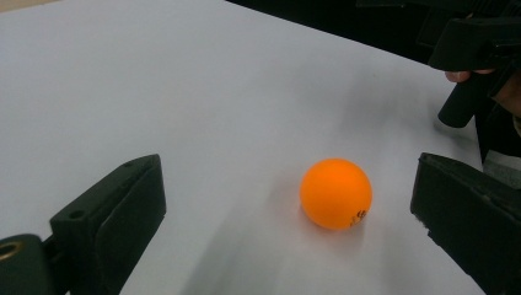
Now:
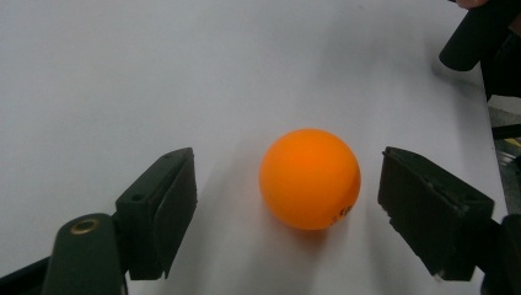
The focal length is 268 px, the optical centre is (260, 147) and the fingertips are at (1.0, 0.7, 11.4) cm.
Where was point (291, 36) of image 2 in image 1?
[321, 95]
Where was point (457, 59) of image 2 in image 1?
[452, 118]
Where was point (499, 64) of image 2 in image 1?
[489, 124]
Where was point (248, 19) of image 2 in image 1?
[288, 81]
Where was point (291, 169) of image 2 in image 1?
[324, 182]
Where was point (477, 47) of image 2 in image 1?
[464, 110]
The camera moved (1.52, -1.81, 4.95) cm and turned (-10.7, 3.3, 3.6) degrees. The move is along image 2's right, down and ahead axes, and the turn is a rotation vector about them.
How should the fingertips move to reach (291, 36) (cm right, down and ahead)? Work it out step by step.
In image 1: (321, 95)
Lens distortion: small, but the parallax is too slight for a reliable depth
Depth by eye ≈ 20.5 cm
Right of the camera = (x − centre x) × depth / focal length = (291 − 260) × 20.5 / 268 = 2.4 cm
Down from the camera = (y − centre y) × depth / focal length = (36 − 147) × 20.5 / 268 = -8.5 cm
From the fingertips = (right, down, depth) − fingertips = (2.4, -8.5, 20.5) − (1.0, 0.7, 11.4) = (1.4, -9.2, 9.1) cm
If I closed now, would that point be between the fingertips? no
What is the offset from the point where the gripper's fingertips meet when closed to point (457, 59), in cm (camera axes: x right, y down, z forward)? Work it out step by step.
In image 1: (452, 118)
Lens distortion: small
With the camera's turn undone = (452, 118) rotated by (10.7, -3.3, -3.6) degrees = (433, 56)
Shift in x = 433 − 457 = -24 px
Pixels from centre = 433 − 260 = 173 px
Depth = (focal length × move right − pixels from centre × move ahead) / shift = (268 × 1.52 − 173 × 4.95) / (-24) = (407.36 − 856.35) / (-24) = -448.99 / (-24) = 18.7 cm
Right of the camera ≈ 13.9 cm
Down from the camera ≈ -6.2 cm
From the fingertips = (right, down, depth) − fingertips = (13.9, -6.2, 18.7) − (1.0, 0.7, 11.4) = (12.9, -6.9, 7.3) cm
If I closed now, would that point be between the fingertips? no
